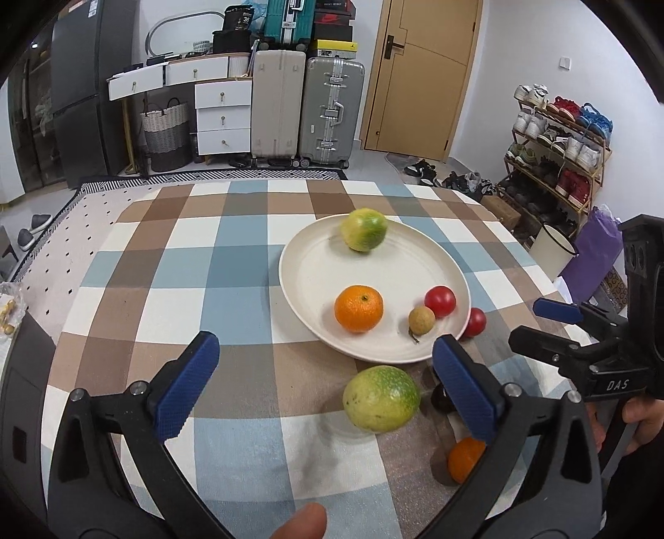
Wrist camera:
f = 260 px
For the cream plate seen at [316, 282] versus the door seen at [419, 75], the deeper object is the door.
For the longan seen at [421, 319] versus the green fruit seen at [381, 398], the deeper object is the longan.
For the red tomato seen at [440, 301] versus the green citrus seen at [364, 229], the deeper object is the green citrus.
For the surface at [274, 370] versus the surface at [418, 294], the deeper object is the surface at [418, 294].
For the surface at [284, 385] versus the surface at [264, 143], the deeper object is the surface at [264, 143].
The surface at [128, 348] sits 18.9 cm from the camera.
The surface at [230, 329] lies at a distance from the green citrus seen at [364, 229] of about 18.7 cm.
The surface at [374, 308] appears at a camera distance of 22.6 cm.
